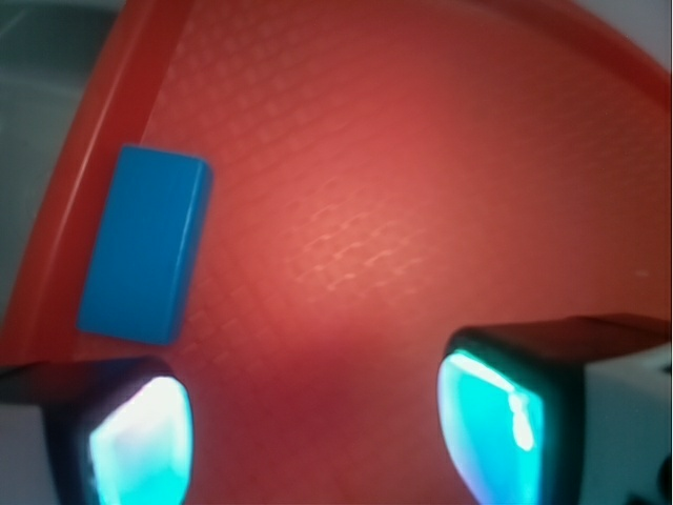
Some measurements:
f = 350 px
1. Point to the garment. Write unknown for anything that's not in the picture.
unknown
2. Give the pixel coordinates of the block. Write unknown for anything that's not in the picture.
(145, 244)
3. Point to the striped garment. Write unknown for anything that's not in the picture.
unknown
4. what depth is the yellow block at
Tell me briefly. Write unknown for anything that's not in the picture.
unknown
